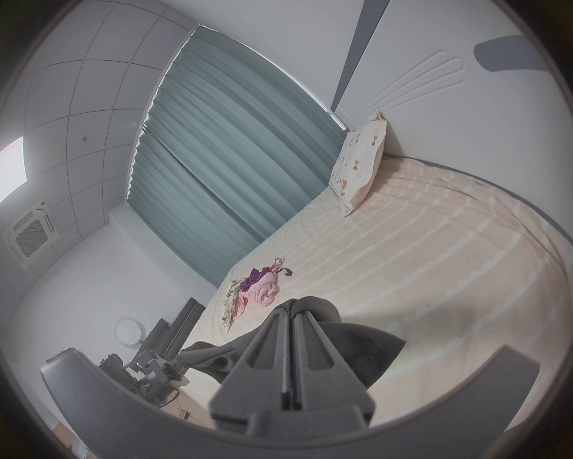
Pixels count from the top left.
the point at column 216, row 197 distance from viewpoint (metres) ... 1.91
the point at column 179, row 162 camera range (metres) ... 1.73
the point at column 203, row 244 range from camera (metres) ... 2.35
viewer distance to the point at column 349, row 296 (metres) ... 0.35
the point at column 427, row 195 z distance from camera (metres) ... 0.35
